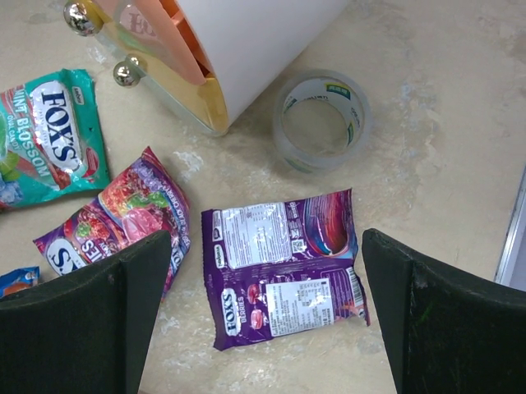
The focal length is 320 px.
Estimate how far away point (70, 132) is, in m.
0.31
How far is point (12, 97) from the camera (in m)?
0.31
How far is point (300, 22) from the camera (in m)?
0.21
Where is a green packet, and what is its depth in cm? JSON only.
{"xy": [52, 145], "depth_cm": 30.2}
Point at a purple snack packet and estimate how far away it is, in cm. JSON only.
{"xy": [280, 277], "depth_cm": 30.4}
